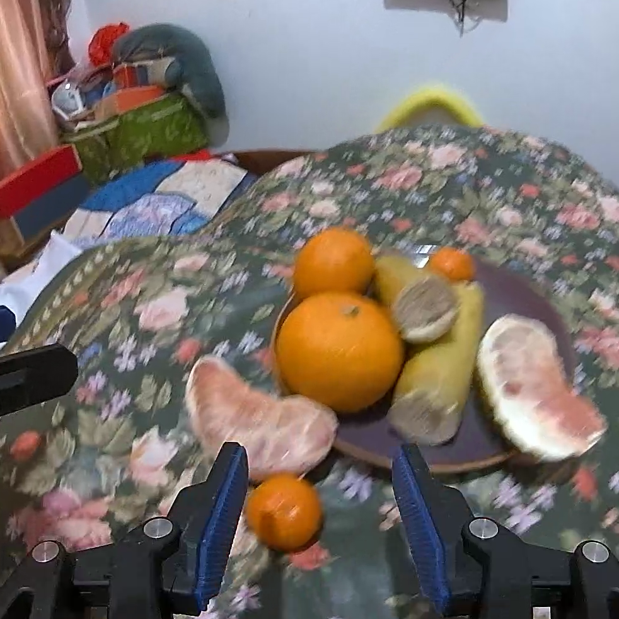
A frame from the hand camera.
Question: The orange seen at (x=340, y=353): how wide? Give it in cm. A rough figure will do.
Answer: around 6 cm

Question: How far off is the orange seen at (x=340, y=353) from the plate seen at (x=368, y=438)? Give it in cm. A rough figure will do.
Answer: around 5 cm

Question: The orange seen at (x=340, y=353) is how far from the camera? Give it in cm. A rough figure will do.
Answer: around 18 cm

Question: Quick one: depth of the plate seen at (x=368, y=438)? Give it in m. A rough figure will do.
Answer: around 0.20 m

